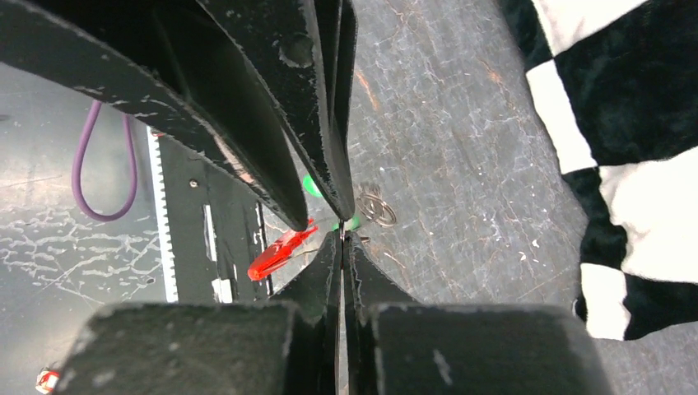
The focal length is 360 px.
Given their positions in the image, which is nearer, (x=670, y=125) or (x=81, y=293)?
(x=670, y=125)

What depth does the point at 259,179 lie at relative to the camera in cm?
11.4

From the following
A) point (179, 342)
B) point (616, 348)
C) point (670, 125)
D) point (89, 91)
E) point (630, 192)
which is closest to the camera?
point (179, 342)

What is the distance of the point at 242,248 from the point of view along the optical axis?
17.72 inches

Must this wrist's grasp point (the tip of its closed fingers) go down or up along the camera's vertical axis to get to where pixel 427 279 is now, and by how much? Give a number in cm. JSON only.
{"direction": "down", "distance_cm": 8.8}

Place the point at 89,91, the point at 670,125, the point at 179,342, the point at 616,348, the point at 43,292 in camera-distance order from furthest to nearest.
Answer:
the point at 616,348 → the point at 43,292 → the point at 670,125 → the point at 89,91 → the point at 179,342

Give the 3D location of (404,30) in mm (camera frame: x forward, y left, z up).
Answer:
(477, -77, 227)

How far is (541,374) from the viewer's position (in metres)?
0.03

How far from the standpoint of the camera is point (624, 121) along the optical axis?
1.221 ft

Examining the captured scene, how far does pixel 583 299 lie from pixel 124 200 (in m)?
0.60

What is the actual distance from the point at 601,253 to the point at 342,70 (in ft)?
1.54

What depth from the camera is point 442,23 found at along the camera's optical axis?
48.0 centimetres

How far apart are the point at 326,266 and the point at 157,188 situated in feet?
1.36

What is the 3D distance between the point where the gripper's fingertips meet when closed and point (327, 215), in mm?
310

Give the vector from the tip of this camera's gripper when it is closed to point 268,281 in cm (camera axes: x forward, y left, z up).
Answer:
(30.1, 9.8, -8.9)

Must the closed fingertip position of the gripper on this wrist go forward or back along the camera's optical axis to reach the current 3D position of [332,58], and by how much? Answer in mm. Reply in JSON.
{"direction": "back", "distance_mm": 40}

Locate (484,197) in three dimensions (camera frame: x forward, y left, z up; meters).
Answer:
(0.470, -0.181, 0.001)

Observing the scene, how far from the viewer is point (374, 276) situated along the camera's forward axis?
3.73 inches

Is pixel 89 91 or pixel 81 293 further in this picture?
pixel 81 293

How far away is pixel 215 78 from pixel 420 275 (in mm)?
409

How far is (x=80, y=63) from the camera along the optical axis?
69 mm

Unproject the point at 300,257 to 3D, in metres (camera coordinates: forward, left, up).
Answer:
(0.454, 0.060, -0.076)

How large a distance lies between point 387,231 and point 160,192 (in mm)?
292

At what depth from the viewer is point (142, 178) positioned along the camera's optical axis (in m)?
0.45

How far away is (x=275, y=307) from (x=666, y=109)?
45.3 centimetres

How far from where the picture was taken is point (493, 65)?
480 mm

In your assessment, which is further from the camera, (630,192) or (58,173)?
(58,173)
